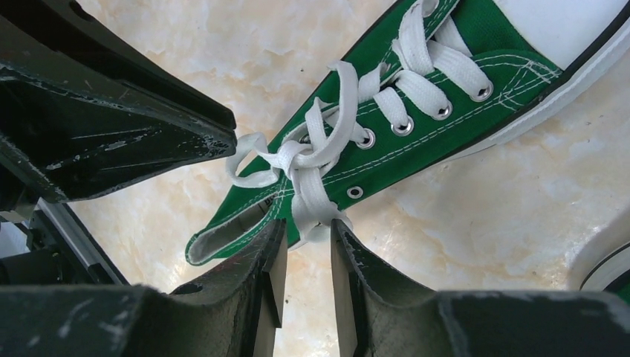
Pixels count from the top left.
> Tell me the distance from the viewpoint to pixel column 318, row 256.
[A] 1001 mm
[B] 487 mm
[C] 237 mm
[C]
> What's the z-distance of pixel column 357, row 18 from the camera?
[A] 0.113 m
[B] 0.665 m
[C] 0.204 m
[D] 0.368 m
[C]
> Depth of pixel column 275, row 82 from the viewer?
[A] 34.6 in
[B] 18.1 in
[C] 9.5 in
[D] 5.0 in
[C]
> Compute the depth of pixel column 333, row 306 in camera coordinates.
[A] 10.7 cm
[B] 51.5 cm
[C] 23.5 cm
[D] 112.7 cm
[C]
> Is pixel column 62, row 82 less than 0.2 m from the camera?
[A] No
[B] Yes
[B]
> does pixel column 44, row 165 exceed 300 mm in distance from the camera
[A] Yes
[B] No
[B]
